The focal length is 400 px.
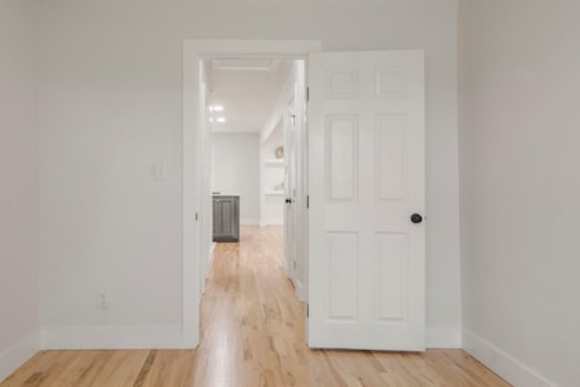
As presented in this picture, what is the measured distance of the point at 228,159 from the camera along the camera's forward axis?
11097 mm

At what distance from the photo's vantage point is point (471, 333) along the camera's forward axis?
298 cm

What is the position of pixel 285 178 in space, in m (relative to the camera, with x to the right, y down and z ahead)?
(-0.08, -0.22, 5.61)

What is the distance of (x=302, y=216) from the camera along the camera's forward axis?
4.04m

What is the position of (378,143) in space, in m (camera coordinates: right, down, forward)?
(0.61, -0.36, 2.93)

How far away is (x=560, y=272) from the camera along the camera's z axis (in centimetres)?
223

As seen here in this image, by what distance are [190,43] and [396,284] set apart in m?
2.28

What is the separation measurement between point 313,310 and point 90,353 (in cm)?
162

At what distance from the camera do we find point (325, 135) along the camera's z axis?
2930mm

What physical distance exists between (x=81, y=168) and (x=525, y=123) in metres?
2.87

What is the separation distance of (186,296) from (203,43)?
6.08ft

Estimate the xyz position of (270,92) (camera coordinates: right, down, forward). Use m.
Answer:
(-0.31, -1.54, 6.09)

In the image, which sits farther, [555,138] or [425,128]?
[425,128]

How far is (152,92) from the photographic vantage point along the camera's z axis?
111 inches

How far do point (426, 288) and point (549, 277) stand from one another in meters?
0.90

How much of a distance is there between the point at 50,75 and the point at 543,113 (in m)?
3.15

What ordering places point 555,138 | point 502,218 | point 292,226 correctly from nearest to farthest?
1. point 555,138
2. point 502,218
3. point 292,226

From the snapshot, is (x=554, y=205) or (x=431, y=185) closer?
(x=554, y=205)

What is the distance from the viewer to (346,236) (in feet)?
9.69

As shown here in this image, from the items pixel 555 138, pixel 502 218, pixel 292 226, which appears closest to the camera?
pixel 555 138

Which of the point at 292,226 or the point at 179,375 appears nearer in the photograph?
the point at 179,375

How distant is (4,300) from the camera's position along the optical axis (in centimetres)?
233

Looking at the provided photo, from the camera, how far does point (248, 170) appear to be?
11.2m
